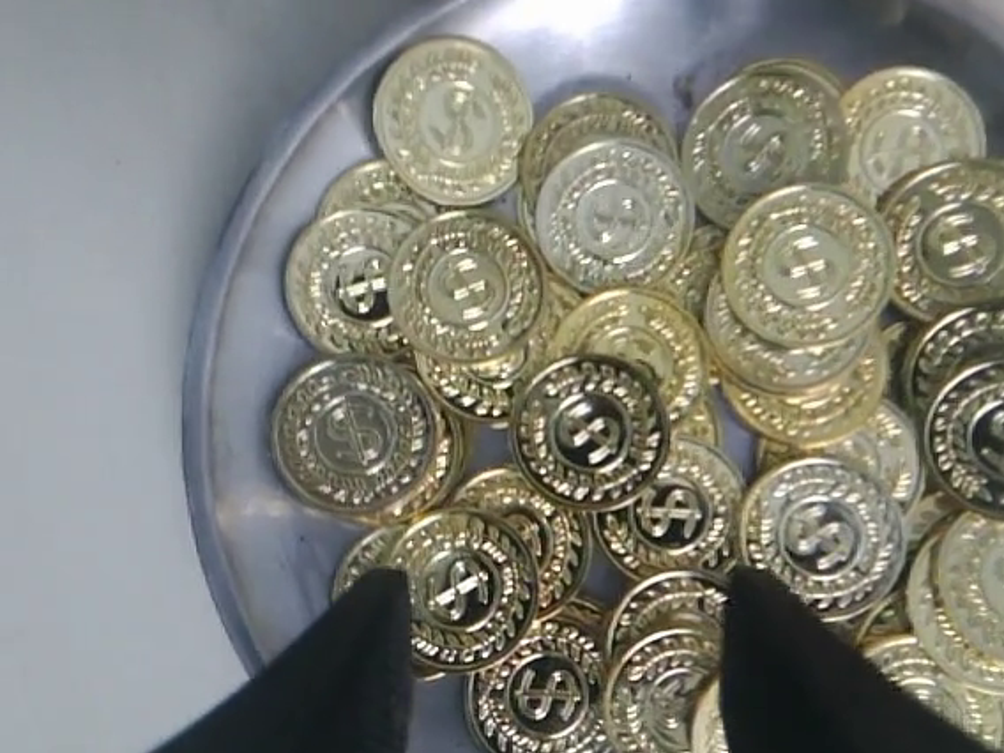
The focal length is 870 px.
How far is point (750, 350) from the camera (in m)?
0.185
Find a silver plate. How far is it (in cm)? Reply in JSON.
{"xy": [665, 52], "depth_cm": 19.4}
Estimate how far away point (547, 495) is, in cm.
18.8
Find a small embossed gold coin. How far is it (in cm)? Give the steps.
Pixel: (453, 114)
Edge pixels: (452, 38), (452, 204)
Size in the image = 204 - 38 = 166 px
Real size ≈ 3.5 cm
Distance = focal length × real size / size in the image = 870 × 3.5 / 166 = 18.3 cm
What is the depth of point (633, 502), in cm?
18.8
